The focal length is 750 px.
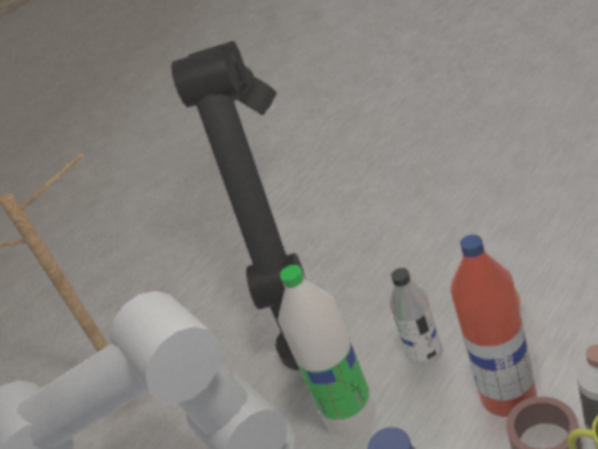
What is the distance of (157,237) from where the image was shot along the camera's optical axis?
1.842m

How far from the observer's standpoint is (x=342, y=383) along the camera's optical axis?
44.64 inches

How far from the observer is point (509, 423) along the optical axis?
1066mm

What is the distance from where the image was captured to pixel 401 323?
1.210 metres

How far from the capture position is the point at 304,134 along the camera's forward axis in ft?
6.643

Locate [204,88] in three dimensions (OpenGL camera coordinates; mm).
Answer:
(-146, 209, -1139)

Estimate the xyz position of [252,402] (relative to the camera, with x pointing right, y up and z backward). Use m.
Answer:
(-0.068, -0.261, -1.121)

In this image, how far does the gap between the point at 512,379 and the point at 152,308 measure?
0.521 meters

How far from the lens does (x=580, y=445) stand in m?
1.040

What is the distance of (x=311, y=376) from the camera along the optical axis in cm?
112.8

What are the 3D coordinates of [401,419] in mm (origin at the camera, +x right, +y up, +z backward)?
(162, -306, -1192)

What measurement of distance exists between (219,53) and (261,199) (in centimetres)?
24.4

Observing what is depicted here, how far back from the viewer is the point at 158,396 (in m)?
0.986

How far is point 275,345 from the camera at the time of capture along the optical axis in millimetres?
1367
